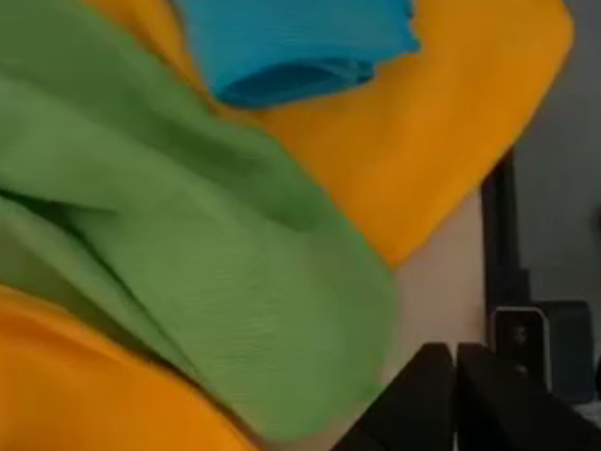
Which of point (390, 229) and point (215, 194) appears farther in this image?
point (390, 229)

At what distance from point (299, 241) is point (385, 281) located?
0.055 metres

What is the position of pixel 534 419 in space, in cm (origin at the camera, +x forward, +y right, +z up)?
(7.3, 2.7, -2.2)

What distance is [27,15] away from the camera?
28.6 cm

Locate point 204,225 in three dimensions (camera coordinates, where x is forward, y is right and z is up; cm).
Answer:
(24.9, -3.4, 0.0)

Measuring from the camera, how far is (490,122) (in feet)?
1.066

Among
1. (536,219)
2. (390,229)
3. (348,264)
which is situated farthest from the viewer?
(536,219)

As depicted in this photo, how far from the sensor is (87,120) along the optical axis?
248 millimetres

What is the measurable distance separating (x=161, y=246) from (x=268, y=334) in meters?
0.052

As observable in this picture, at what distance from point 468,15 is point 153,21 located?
152mm

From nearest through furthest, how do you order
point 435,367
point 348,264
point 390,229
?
point 435,367 → point 348,264 → point 390,229

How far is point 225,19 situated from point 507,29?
15.0cm

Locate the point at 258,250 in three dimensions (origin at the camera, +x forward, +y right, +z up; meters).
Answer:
(0.245, -0.014, -0.009)

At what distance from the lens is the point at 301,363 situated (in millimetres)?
246

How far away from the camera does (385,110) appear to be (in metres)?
0.322

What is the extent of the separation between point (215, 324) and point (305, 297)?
0.112ft

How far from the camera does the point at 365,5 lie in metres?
0.286

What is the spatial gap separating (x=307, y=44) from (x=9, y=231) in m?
0.130

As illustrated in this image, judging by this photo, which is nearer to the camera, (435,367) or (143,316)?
(435,367)

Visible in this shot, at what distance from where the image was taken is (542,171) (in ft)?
4.115

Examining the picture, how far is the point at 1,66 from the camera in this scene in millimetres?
281

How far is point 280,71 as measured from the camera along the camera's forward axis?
301mm

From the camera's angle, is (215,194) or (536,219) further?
(536,219)
